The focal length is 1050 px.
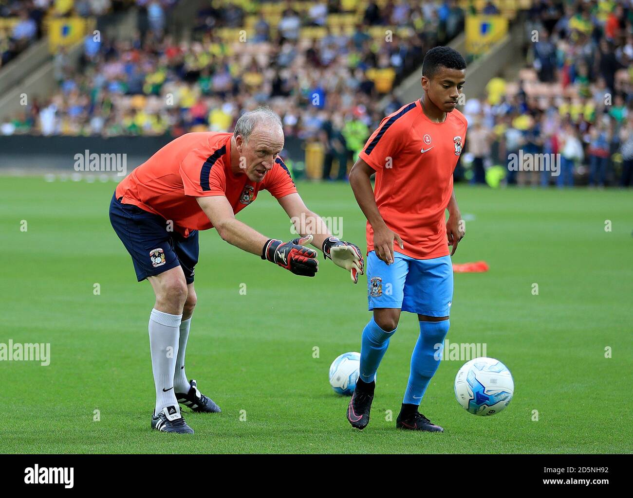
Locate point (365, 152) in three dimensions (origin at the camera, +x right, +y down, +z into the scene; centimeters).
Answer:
(30, -59, 644)

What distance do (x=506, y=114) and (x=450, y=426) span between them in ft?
90.8

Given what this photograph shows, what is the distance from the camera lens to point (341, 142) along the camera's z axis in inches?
1342

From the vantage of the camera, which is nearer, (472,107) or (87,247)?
(87,247)

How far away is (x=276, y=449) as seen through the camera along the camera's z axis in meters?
5.81

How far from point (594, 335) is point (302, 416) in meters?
4.08

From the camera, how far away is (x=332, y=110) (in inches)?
1401

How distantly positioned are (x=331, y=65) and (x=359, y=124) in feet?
17.9

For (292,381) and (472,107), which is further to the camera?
(472,107)

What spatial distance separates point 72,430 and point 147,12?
1587 inches

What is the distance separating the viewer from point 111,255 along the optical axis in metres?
15.8

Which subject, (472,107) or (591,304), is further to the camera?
(472,107)

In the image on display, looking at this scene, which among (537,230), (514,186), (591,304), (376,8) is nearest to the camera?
(591,304)

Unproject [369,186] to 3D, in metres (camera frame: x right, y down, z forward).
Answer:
(0.32, -0.37, 6.33)

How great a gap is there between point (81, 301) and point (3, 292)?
1.14 m

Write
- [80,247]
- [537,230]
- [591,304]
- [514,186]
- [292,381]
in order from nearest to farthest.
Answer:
[292,381], [591,304], [80,247], [537,230], [514,186]

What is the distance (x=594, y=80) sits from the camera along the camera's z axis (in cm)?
3388

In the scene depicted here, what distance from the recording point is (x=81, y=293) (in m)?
12.0

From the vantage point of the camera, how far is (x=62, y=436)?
6082mm

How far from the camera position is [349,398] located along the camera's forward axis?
289 inches

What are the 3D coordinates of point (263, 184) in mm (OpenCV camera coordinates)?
(-332, -402, 6535)

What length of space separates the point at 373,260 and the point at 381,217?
0.28m

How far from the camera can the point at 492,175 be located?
32406 millimetres
